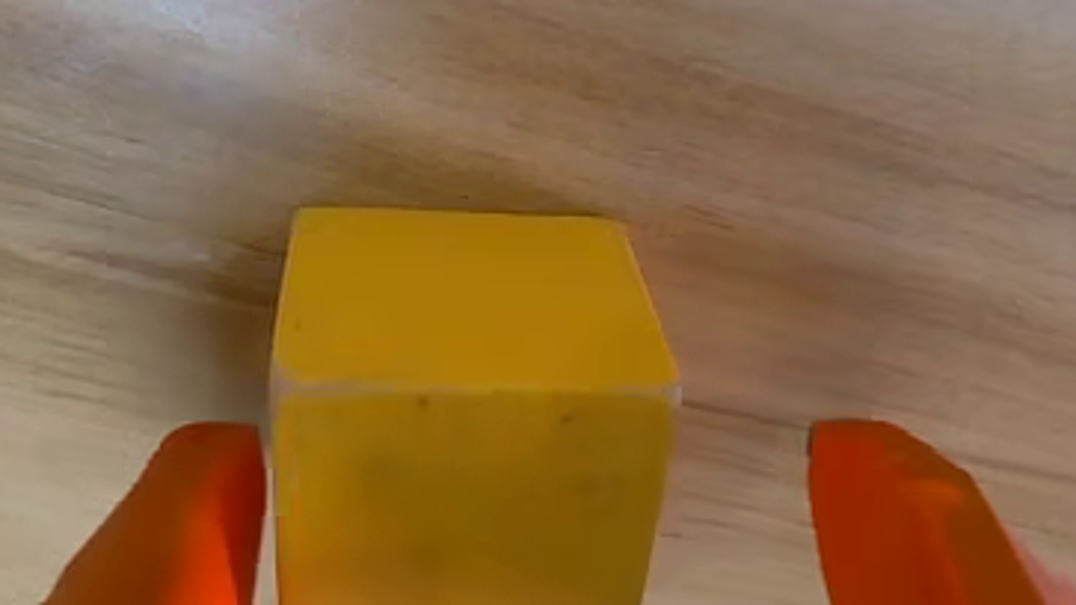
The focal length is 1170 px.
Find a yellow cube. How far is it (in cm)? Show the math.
Location: (475, 389)
Edge pixels: (278, 441), (669, 456)
Size in pixels = sqrt((669 - 278)^2 + (456 - 441)^2) = 391 px
True size ≈ 3.7 cm
Depth = focal length * true size / size in pixels = 1170 * 3.7 / 391 = 11.1 cm
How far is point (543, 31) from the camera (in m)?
0.128
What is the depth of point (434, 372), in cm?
10.8
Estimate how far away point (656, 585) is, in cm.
17.6
